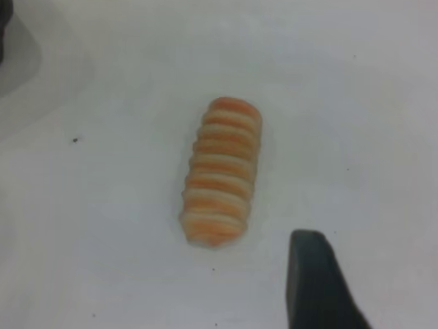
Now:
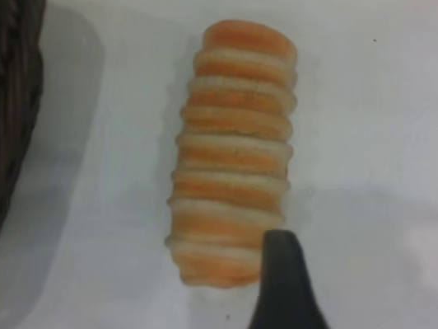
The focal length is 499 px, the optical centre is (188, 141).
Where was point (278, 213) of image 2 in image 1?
[247, 202]
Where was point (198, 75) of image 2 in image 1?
[204, 124]
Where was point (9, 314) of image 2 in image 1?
[76, 263]
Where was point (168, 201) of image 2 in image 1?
[182, 193]
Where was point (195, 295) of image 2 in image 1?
[195, 257]
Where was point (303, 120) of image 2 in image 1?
[265, 159]
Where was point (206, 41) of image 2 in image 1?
[209, 106]
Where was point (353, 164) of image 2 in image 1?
[295, 185]
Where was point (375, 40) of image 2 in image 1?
[309, 118]
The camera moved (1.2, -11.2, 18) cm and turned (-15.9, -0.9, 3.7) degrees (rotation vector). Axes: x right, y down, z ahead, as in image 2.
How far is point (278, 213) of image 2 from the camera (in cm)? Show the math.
In image 1: (247, 202)
Lens distortion: small
Corrected for the turn = (247, 202) rotated by (15.9, 0.9, -3.7) degrees = (255, 58)
Shift in y = 58 - 213 = -155 px
Pixels from centre = 58 - 141 = -83 px
Depth = (focal length × move down - pixels from centre × move ahead) / shift = (499 × (-11.2) - (-83) × 18) / (-155) = (-5588.8 - (-1494)) / (-155) = -4094.8 / (-155) = 26.4 cm
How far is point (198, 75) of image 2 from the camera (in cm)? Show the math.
In image 1: (204, 124)
Lens distortion: small
Corrected for the turn = (204, 124) rotated by (15.9, 0.9, -3.7) degrees = (207, -21)
Shift in y = -21 - 75 = -96 px
Pixels from centre = -21 - 141 = -162 px
Depth = (focal length × move down - pixels from centre × move ahead) / shift = (499 × (-11.2) - (-162) × 18) / (-96) = (-5588.8 - (-2916)) / (-96) = -2672.8 / (-96) = 27.8 cm
